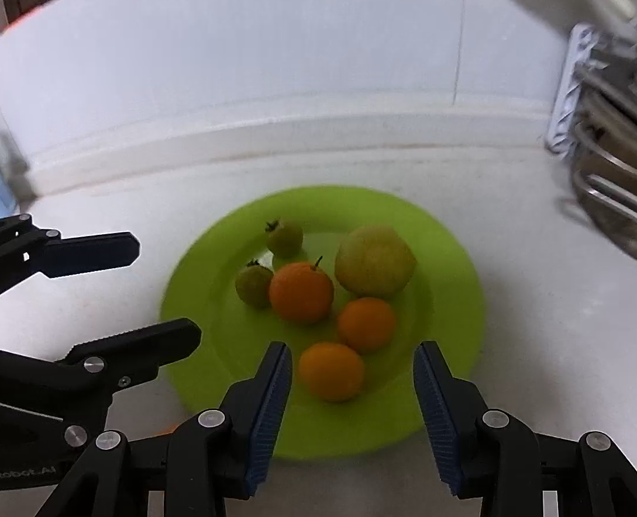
Tell me how far into the scene pixel (x=240, y=174) sits, measured from the camera. Give it in m. Format: JSON Answer: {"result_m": 0.370}
How far from the camera would you say pixel (x=99, y=183) is? Give it in m. Format: JSON Answer: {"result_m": 0.402}
Which one is more distant from the lens: pixel (x=286, y=76) or pixel (x=628, y=191)? Format: JSON Answer: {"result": "pixel (x=286, y=76)"}
